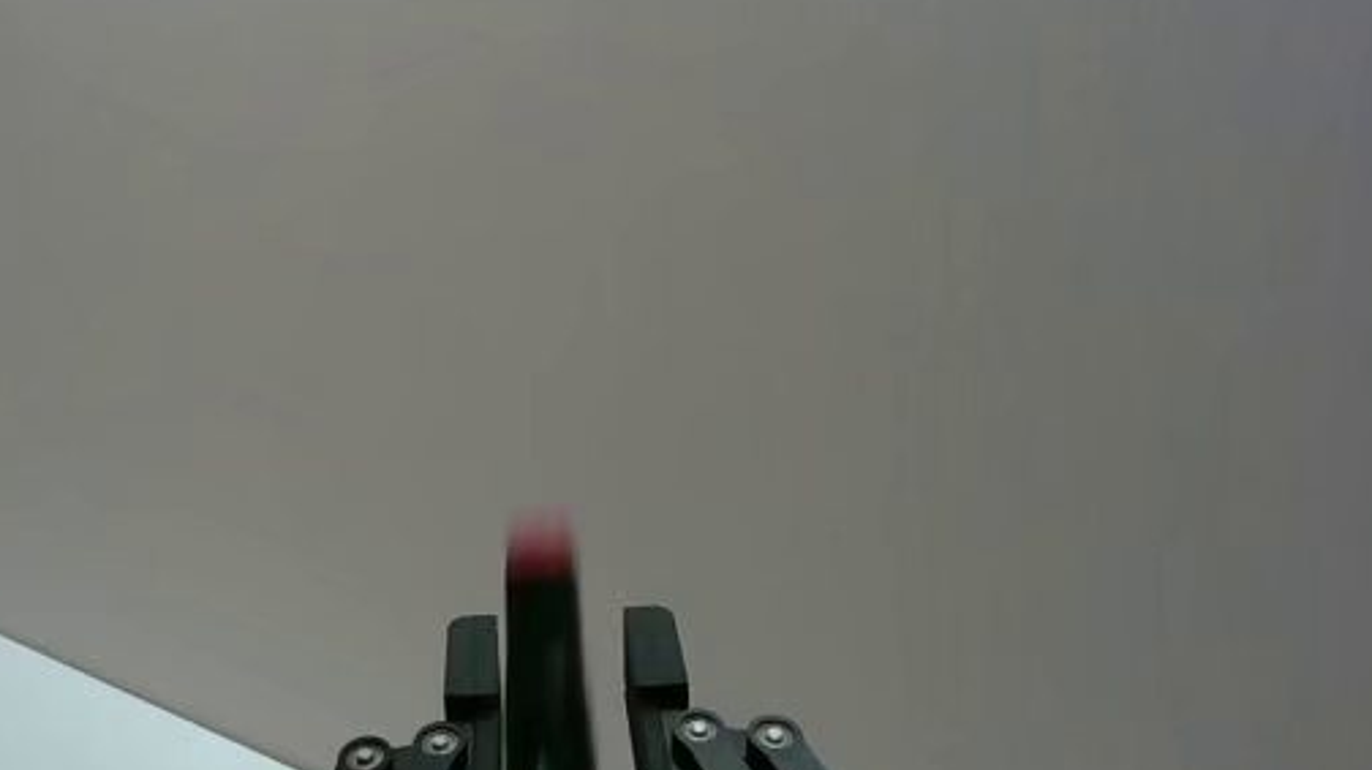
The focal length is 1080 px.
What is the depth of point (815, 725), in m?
0.377
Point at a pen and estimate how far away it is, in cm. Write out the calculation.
Position in the image: (543, 670)
Edges: (504, 694), (585, 691)
Apparent size = √((585 - 504)² + (694 - 691)²) = 81 px
Real size ≈ 1.2 cm
Distance from the camera = focal length × real size / apparent size = 1080 × 1.2 / 81 = 16.0 cm
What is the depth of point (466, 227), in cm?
42.8
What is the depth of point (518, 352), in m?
0.423
